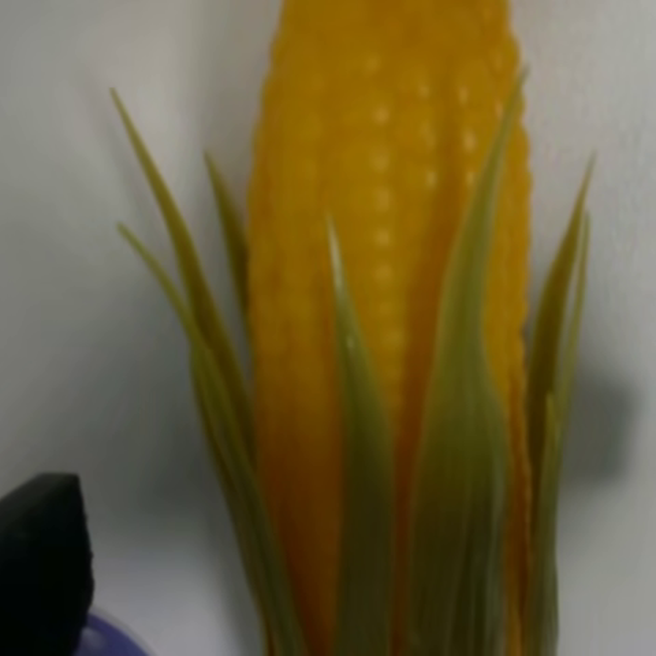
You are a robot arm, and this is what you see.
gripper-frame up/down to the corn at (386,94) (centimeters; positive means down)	-6.3
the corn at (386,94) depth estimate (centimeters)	8.8
